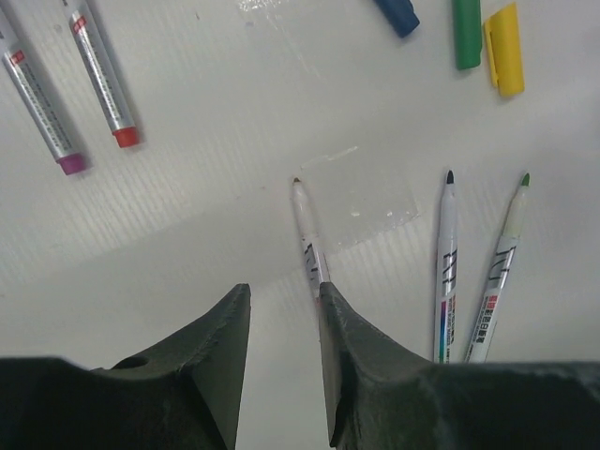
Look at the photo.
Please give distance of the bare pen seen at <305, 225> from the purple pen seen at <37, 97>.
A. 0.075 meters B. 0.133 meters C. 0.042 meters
B
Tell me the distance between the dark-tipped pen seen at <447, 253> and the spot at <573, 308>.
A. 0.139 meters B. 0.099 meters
B
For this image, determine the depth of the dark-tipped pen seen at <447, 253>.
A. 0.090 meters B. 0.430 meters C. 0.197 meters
C
